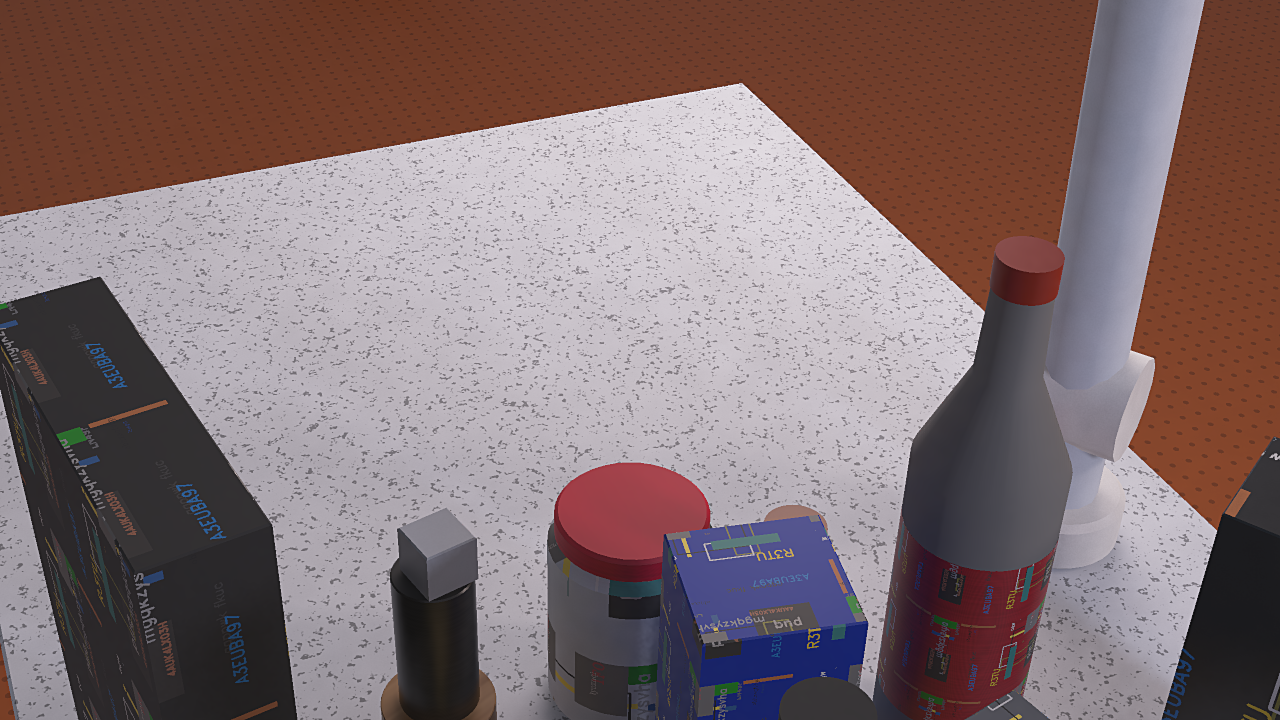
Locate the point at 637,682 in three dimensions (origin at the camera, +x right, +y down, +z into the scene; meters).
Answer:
(-0.001, 0.166, 0.883)

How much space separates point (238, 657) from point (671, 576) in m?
0.187

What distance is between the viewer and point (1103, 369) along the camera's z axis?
37.79 inches

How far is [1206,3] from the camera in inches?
149.40

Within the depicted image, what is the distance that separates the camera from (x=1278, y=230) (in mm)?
3006

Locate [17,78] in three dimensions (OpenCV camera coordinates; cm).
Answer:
(-121.3, -54.8, 334.6)

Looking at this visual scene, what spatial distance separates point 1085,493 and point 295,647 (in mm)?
468

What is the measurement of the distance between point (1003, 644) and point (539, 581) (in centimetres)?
29.5

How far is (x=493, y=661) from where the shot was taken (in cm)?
95.7

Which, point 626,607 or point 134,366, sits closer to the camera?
point 134,366

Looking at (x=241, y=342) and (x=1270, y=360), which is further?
(x=1270, y=360)

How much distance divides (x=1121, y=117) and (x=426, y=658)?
0.432 m

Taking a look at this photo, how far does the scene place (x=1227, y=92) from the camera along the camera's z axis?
3440 millimetres

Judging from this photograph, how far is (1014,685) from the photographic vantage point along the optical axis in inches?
33.87

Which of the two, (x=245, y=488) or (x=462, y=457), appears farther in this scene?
(x=462, y=457)

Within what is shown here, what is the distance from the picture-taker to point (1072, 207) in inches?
35.80

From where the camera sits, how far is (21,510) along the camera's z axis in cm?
104.9
